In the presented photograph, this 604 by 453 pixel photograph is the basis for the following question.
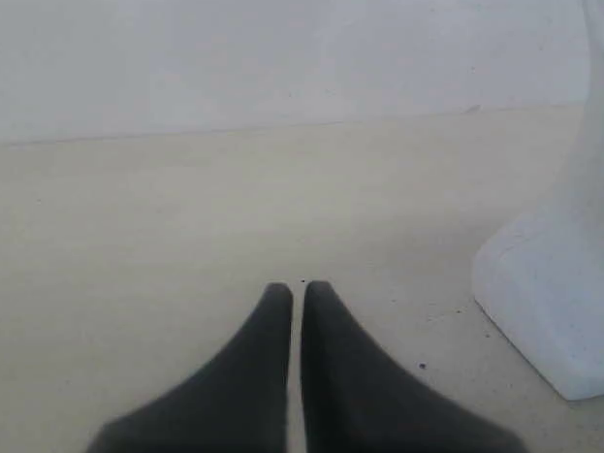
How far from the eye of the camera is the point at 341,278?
0.41 m

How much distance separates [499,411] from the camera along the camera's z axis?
0.30 metres

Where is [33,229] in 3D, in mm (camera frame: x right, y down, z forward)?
(-270, 3, 486)

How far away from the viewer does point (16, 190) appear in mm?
552

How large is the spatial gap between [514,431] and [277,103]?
501mm

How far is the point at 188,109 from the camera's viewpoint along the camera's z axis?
25.71 inches

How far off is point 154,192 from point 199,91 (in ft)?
0.58

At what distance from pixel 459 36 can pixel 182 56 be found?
1.209 ft

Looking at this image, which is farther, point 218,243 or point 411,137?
point 411,137

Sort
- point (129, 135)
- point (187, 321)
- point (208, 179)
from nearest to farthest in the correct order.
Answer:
point (187, 321)
point (208, 179)
point (129, 135)

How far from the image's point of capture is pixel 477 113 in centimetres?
70.4

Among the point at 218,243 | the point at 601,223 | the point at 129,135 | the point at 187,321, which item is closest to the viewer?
the point at 601,223

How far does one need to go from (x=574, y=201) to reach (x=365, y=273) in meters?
0.17

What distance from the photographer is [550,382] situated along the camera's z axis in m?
0.31

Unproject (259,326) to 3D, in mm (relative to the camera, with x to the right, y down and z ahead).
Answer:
(-8, 19, 91)

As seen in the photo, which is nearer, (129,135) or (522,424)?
(522,424)

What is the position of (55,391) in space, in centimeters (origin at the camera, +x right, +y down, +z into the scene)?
(-16.4, 11.0, 32.6)

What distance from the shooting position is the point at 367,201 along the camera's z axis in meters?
0.51

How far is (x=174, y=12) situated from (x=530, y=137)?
481 mm

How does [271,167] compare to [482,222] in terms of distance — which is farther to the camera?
[271,167]

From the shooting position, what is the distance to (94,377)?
334mm

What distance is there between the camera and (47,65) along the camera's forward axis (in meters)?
0.60

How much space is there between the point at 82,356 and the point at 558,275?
0.33 meters
